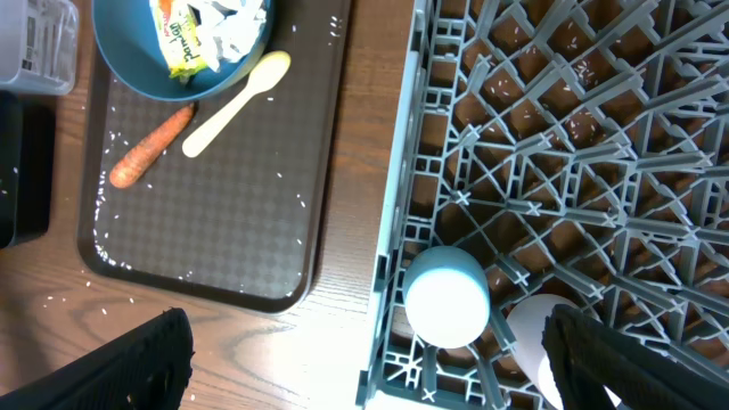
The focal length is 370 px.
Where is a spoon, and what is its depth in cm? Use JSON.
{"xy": [271, 67], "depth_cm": 39.5}
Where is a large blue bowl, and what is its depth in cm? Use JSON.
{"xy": [125, 32], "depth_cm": 40.5}
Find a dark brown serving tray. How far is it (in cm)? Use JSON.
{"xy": [206, 232], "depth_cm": 42.4}
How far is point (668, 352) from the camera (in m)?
0.329
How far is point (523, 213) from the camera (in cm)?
32.9
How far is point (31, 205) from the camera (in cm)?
43.6
